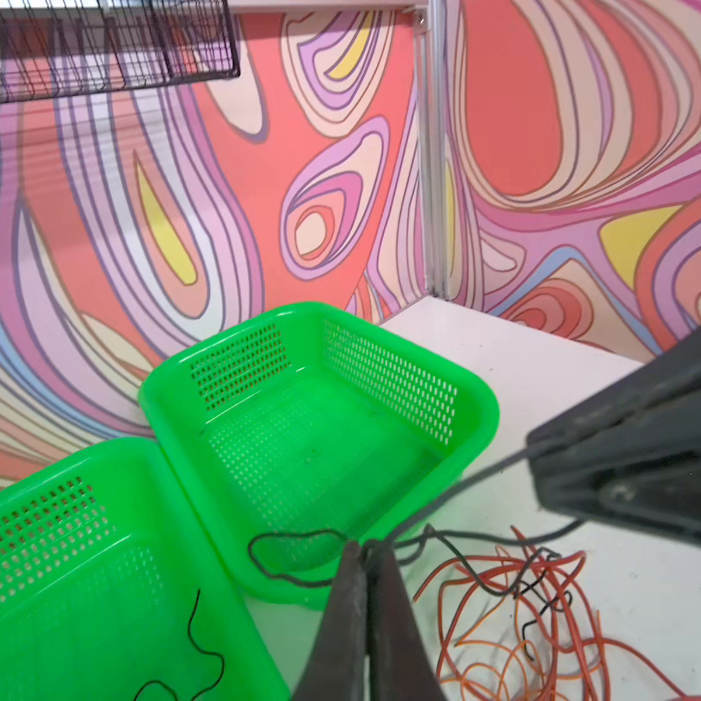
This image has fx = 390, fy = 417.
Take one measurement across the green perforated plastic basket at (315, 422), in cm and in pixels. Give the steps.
Real span ≈ 27.4 cm
Edges: (203, 522), (397, 336)
Span in the image = √((397 - 203)² + (522 - 336)²) = 269 px
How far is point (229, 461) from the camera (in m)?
0.478
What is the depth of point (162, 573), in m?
0.368
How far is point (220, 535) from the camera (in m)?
0.284
